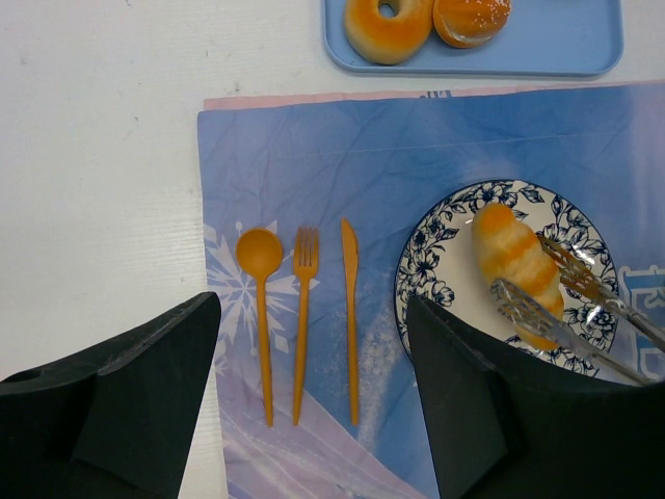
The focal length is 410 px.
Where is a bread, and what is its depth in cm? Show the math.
Pixel: (509, 252)
Edge pixels: (478, 210), (544, 307)
Apparent size = sqrt((544 - 478)^2 + (307 - 210)^2) = 117 px
True size ≈ 10.0 cm
Depth = focal length * true size / apparent size = 410 * 10.0 / 117 = 35.0 cm
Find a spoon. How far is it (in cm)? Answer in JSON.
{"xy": [260, 246], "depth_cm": 36.0}
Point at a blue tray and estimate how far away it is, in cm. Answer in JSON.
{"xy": [551, 36], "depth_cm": 40.9}
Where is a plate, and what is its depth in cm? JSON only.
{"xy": [437, 269], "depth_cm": 37.7}
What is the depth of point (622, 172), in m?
0.41
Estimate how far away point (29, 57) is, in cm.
36.3
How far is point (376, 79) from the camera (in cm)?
39.0
